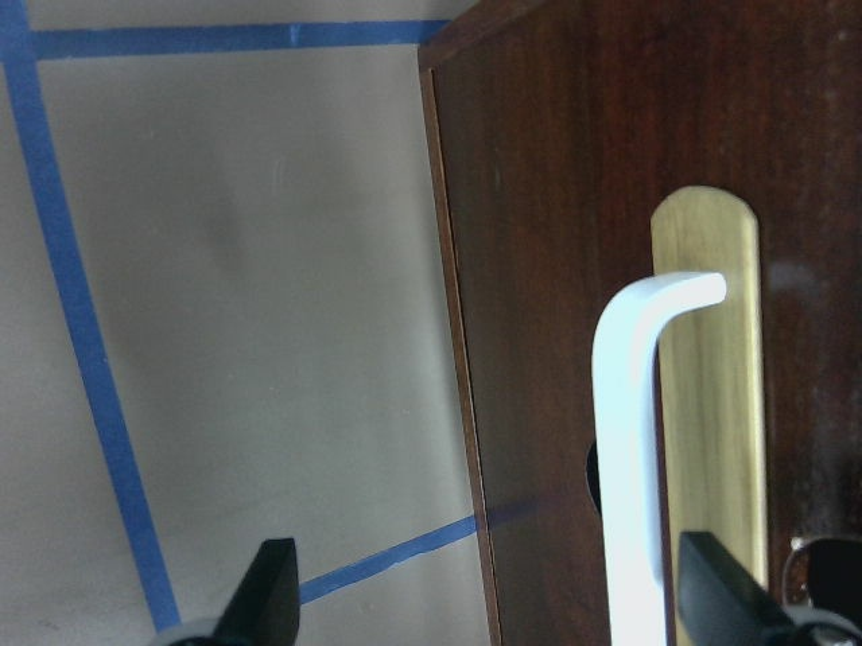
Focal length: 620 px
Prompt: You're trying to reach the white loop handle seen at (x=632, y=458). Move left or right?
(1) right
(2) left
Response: 1

